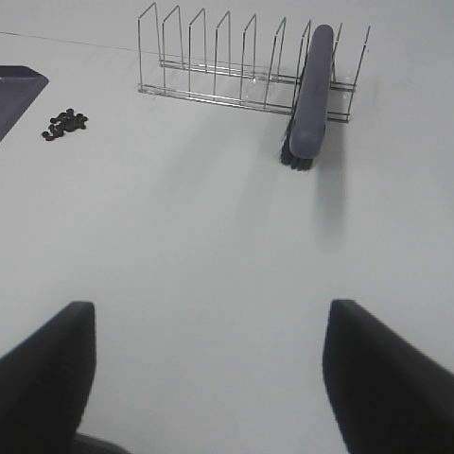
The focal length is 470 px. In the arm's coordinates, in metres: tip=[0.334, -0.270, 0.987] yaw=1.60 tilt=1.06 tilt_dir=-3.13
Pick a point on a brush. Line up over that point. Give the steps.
Brush: pixel (310, 95)
Where the gripper would land: below the picture
Offset right in the picture ≈ 0.112 m
Offset up in the picture ≈ 0.338 m
Picture right, in the arm's axes = (cos(yaw), sin(yaw)) = (cos(1.60), sin(1.60)) = (-0.029, 1.000)
Picture up, in the arm's axes = (-sin(yaw), cos(yaw)) = (-1.000, -0.029)
Move = offset right * picture right + offset up * picture up = 0.112 * (-0.029, 1.000) + 0.338 * (-1.000, -0.029) = (-0.341, 0.102) m
Target = tip + move = (0.334, -0.270) + (-0.341, 0.102) = (-0.007, -0.168) m
Distance to move = sqrt((-0.341)^2 + 0.102^2) = 0.356 m
Lined up before moving (within 0.02 m)? 0.356 >= 0.02, so no
